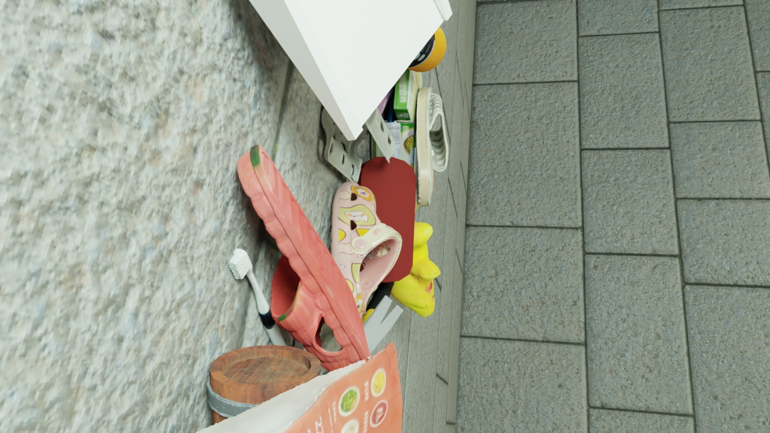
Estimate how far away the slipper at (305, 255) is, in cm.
47.5
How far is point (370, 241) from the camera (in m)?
0.61
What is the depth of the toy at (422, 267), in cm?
91.2
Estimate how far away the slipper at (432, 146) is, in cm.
87.7
